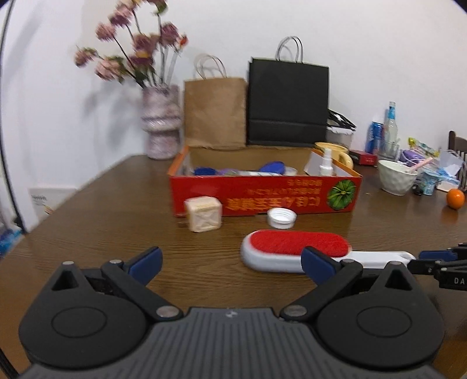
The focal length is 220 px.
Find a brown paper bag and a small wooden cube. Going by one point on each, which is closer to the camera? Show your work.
Brown paper bag: pixel (214, 101), depth ≈ 65.1 cm
Small wooden cube: pixel (205, 209), depth ≈ 29.5 cm
Comparison: 29.5 < 65.1
Answer: small wooden cube
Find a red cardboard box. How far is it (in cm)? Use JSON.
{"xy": [303, 194], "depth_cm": 33.9}
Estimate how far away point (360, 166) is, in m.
0.67
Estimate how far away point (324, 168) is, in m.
0.41
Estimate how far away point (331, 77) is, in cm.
65.9
